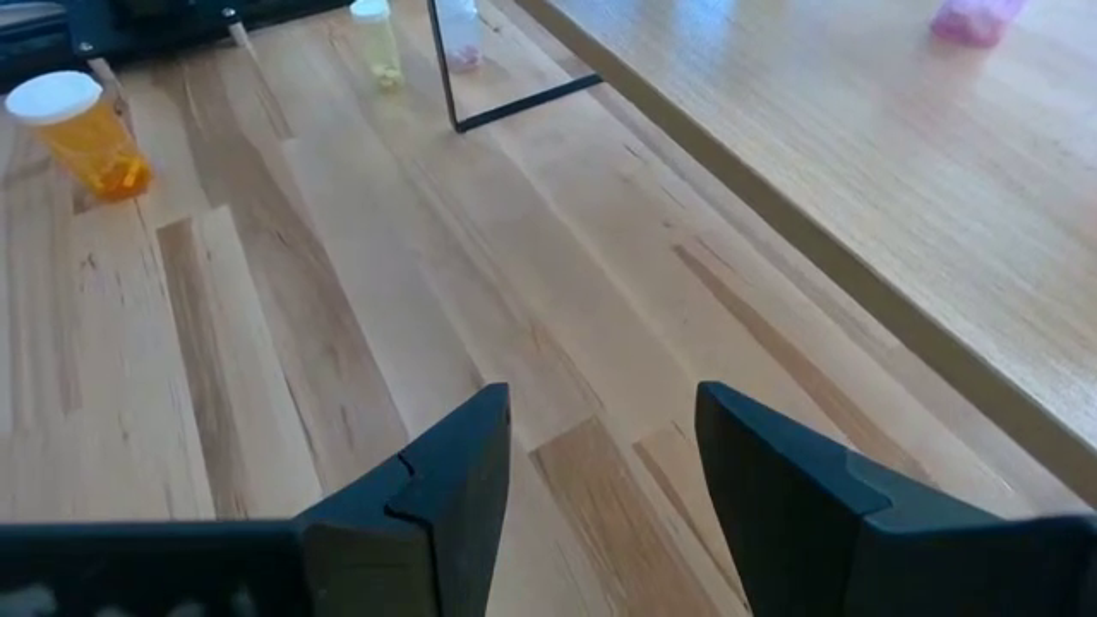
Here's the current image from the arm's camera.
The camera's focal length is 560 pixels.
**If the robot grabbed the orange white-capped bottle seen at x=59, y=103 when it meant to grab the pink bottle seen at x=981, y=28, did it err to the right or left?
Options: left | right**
left

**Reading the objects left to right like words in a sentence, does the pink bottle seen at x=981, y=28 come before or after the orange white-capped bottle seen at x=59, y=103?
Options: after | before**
after

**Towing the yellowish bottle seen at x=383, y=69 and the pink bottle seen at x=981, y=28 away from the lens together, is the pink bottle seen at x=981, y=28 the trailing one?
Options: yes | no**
yes

